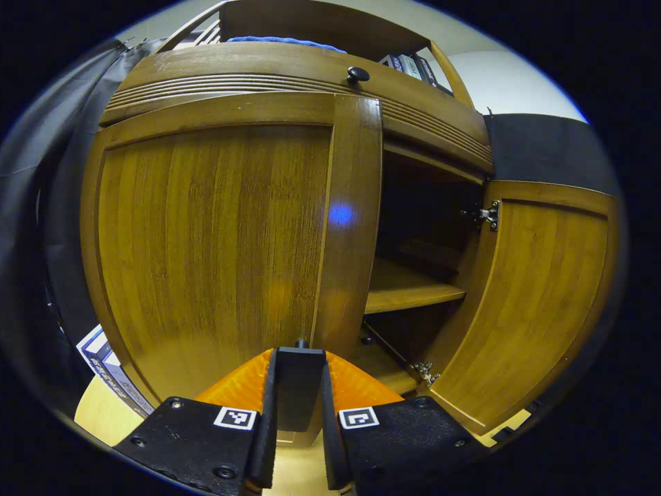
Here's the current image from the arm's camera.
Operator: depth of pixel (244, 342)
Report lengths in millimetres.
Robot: It's 130 millimetres away.
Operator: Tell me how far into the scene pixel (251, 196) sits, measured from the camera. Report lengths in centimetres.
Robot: 11.5 centimetres, roughly.
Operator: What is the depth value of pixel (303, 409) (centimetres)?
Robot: Maybe 10.7 centimetres.
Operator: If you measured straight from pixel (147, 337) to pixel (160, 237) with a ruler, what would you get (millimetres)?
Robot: Looks like 102 millimetres.
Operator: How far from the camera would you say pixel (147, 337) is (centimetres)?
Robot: About 11.9 centimetres from the camera.
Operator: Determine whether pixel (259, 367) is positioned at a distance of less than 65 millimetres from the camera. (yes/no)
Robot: no
